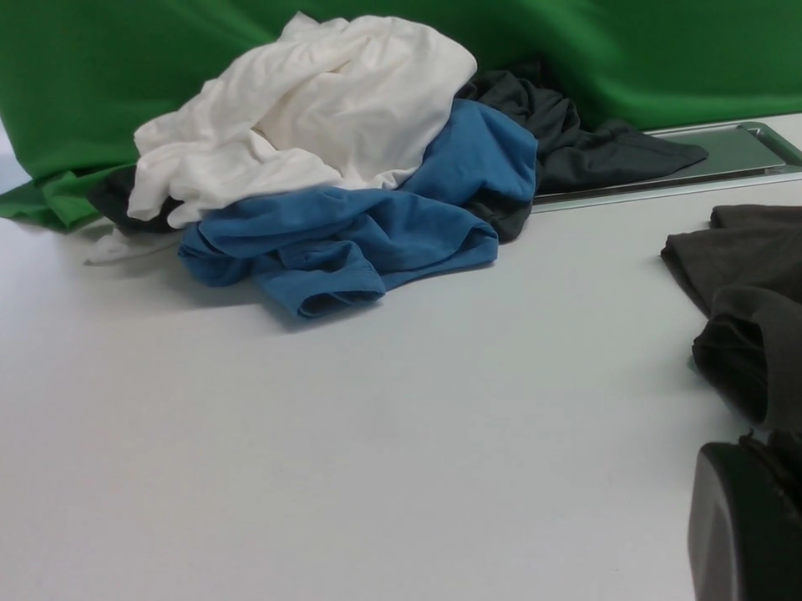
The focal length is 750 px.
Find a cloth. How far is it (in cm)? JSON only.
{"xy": [331, 244], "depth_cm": 45.9}
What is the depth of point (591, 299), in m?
0.441
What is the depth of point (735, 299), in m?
0.348
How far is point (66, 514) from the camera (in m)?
0.330
